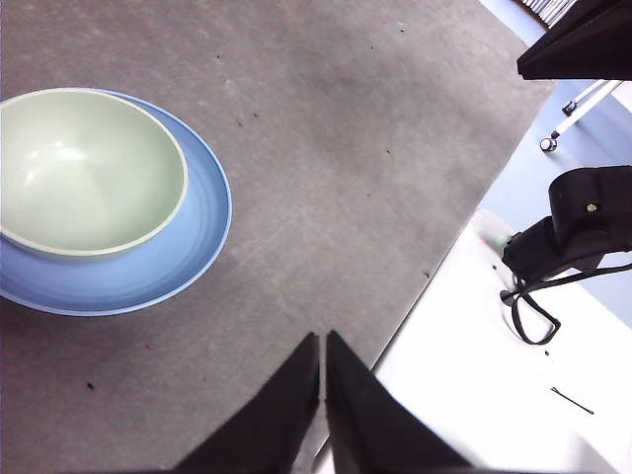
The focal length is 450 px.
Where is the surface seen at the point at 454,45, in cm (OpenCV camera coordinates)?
(21.8, -31.8, 74.8)

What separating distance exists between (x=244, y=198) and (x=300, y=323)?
0.129m

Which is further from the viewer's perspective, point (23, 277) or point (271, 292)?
point (271, 292)

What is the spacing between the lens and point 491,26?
847 millimetres

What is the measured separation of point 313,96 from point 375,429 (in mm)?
502

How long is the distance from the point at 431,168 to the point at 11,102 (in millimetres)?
438

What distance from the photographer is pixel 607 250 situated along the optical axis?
1.384 ft

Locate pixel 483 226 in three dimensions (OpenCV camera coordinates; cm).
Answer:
(19.6, -1.3, 55.1)

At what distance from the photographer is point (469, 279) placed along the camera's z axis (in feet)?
1.635

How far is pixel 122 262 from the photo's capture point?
30.3 cm

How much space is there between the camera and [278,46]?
55.2 cm

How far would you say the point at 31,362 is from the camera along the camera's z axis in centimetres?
29.3

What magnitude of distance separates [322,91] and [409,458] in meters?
0.525

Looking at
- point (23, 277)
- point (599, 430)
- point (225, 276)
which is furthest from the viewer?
point (599, 430)

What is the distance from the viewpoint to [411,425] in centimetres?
7.8

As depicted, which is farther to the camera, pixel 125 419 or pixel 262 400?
pixel 125 419

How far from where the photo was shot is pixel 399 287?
1.489 ft
